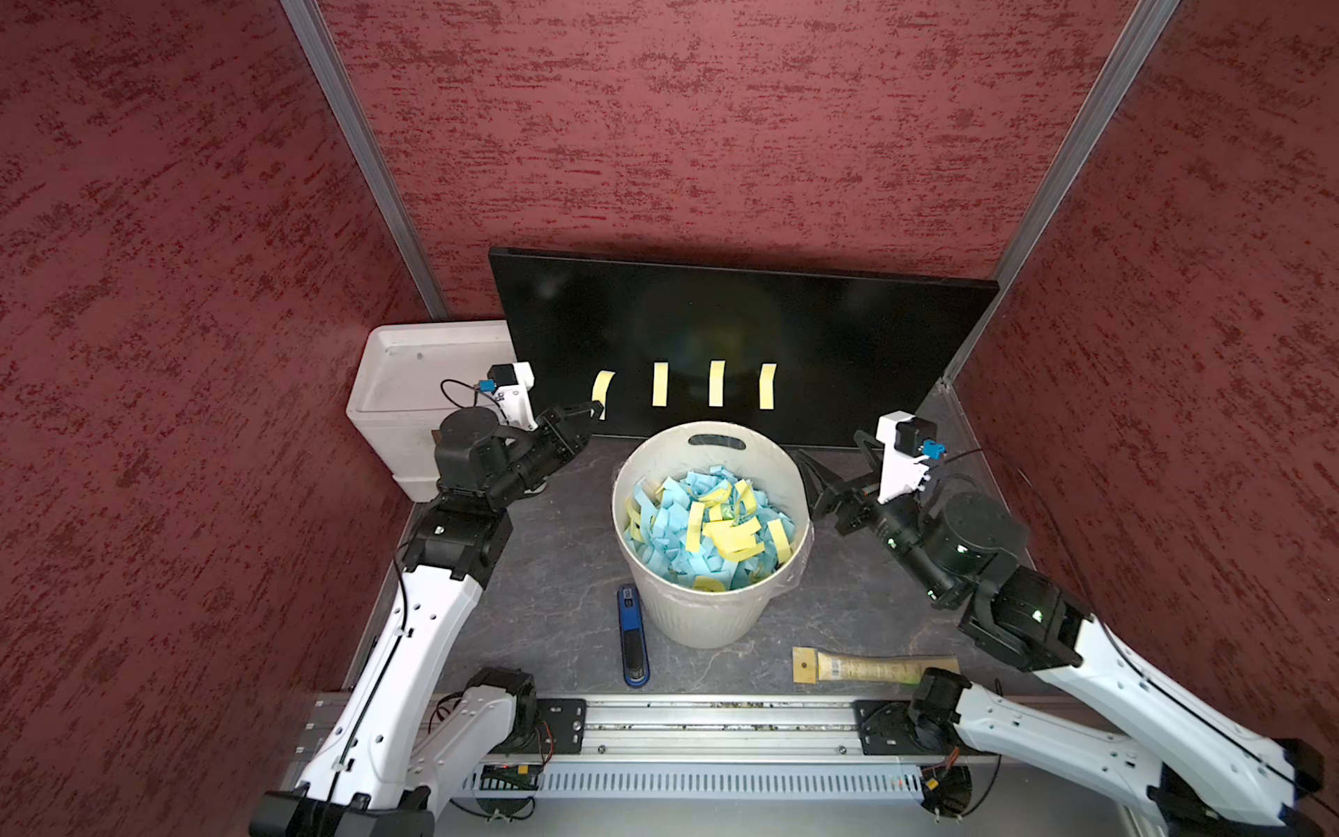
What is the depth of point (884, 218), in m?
0.967
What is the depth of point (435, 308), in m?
1.101
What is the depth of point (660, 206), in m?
0.947
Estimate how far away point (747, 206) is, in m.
0.944
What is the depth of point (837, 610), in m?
0.873
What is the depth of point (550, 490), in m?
1.024
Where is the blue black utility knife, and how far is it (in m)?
(630, 615), 0.830 m
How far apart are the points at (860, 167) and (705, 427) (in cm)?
55.2
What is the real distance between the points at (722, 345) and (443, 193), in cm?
58.7
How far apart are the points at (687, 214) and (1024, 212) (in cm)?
63.9
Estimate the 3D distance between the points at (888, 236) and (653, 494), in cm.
68.4
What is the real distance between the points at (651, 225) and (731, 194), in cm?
16.3
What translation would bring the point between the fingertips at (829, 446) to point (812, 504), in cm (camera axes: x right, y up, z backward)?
-3.2, -6.3, 4.7
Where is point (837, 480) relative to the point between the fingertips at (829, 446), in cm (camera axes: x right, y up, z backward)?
-1.5, -3.1, 8.5
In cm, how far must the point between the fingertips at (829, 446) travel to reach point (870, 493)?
10.4
